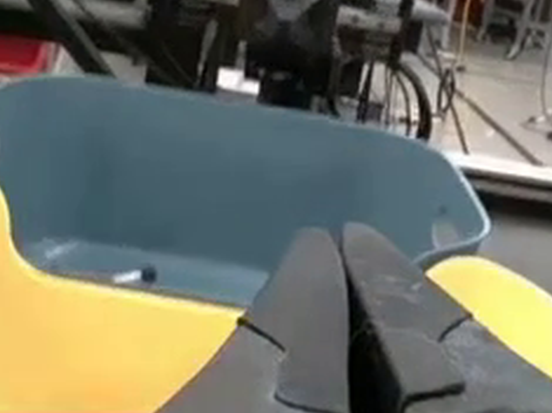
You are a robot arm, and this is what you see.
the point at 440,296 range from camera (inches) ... 3.3
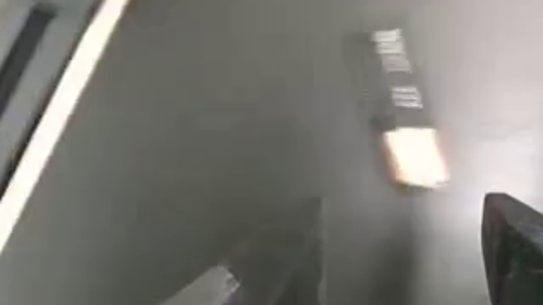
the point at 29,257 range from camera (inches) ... 5.5
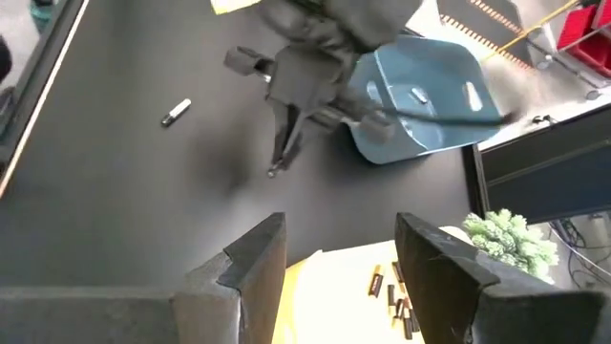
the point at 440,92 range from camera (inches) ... 25.6
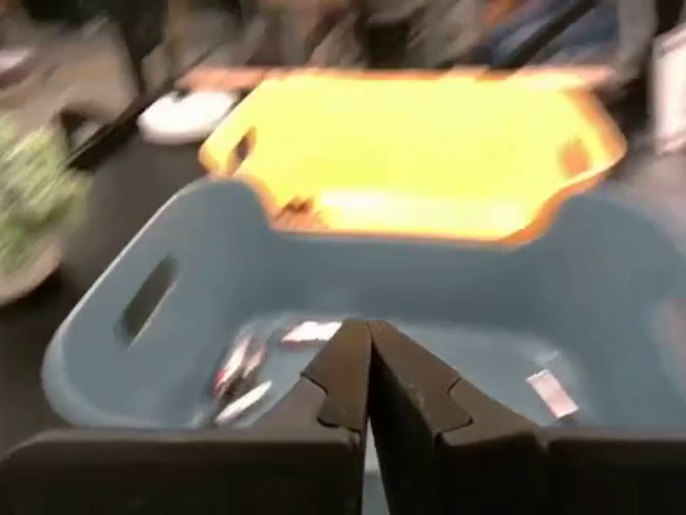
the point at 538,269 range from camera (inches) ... 12.7
